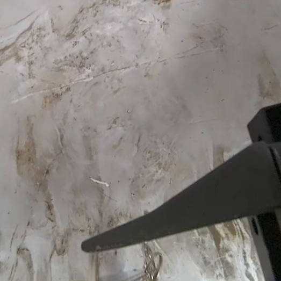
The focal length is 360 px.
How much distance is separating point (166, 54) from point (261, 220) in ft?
0.844

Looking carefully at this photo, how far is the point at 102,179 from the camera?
344 mm

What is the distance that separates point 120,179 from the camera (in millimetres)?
347

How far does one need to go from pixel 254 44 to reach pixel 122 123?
0.561ft

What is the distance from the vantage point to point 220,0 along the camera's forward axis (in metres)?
0.425

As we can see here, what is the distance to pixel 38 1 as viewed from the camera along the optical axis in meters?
0.393

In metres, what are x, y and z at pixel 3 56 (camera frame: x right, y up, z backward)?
(-0.150, 0.084, -0.366)

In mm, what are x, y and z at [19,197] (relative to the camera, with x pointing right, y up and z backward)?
(-115, -49, -327)

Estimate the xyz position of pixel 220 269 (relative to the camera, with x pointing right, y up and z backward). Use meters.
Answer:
(0.065, -0.104, -0.337)

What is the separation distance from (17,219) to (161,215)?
0.740 ft

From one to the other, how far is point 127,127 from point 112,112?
2.2cm

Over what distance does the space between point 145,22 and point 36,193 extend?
0.696ft

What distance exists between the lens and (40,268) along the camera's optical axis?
0.313 meters

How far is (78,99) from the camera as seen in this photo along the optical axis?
14.34 inches

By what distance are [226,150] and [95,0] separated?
0.690ft

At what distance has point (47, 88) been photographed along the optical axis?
1.192 ft

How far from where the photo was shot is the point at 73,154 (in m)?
0.347

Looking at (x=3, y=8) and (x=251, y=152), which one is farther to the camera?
(x=3, y=8)

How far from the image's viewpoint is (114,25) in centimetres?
39.6
